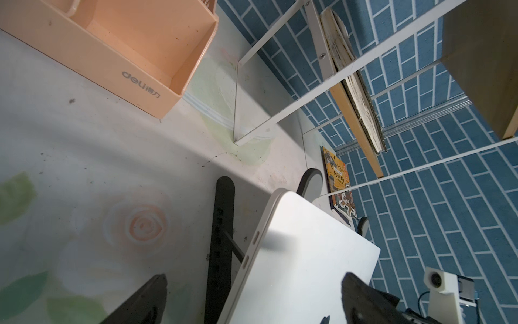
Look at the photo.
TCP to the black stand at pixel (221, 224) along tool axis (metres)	0.099
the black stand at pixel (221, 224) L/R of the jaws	left
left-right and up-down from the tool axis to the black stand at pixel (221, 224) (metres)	left 0.038, then down 0.061
